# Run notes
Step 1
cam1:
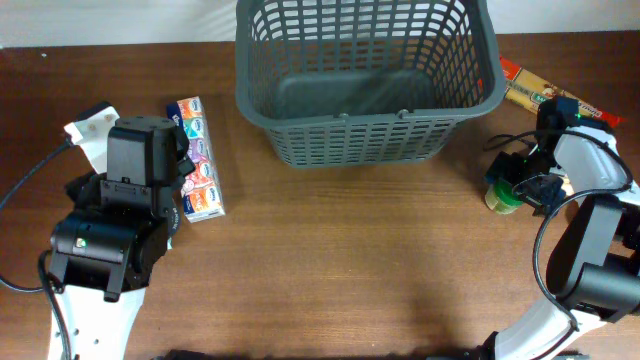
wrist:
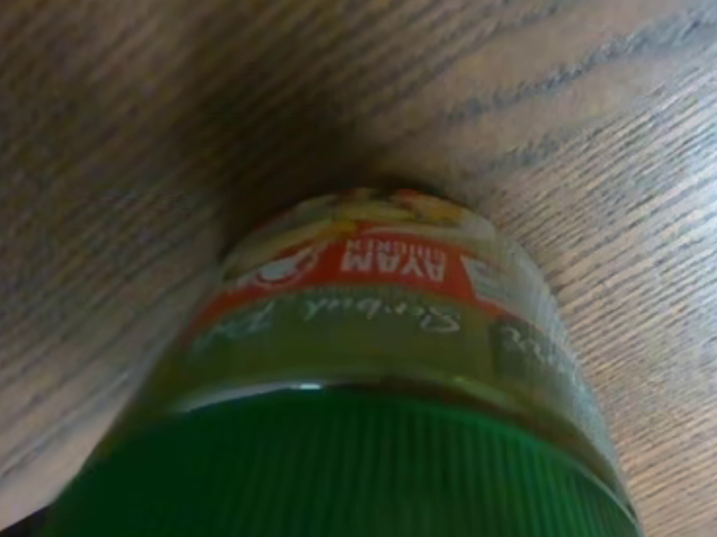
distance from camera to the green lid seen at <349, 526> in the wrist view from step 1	44 mm.
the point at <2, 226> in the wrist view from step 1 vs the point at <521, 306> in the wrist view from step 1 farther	The point at <2, 226> in the wrist view from step 1.
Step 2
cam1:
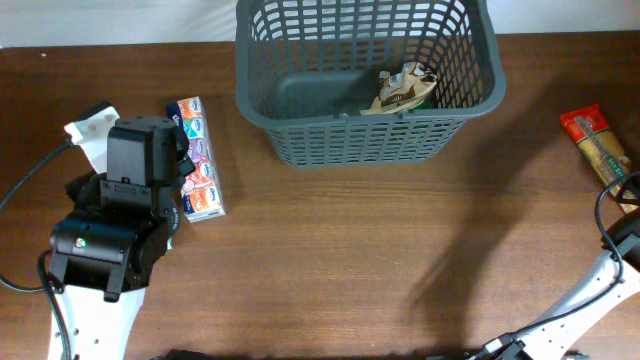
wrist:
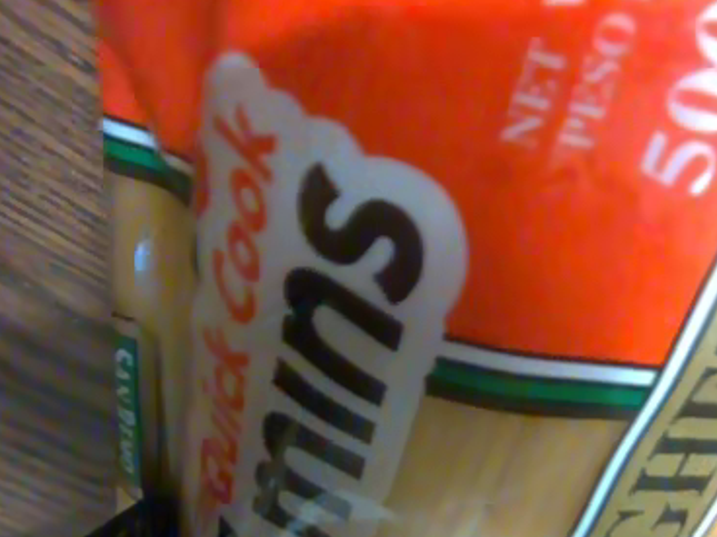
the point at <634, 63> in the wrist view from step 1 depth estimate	99 mm.
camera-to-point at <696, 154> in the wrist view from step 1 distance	104 mm.
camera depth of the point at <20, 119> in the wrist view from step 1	114 mm.
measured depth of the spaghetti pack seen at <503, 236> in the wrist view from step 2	50 mm.
